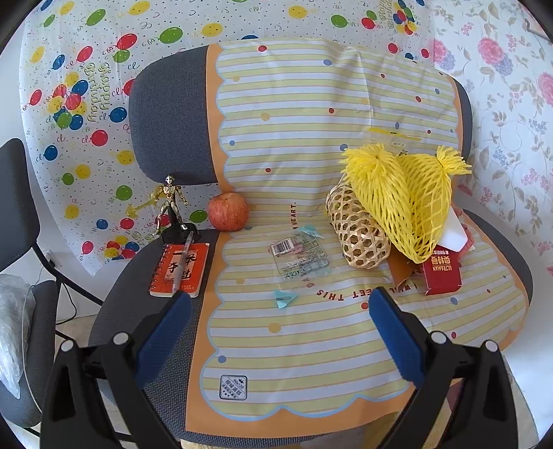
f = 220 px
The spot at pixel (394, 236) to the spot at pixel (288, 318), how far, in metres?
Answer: 0.158 m.
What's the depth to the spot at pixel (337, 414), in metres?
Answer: 0.150 m.
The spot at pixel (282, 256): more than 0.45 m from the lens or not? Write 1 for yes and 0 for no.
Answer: 0
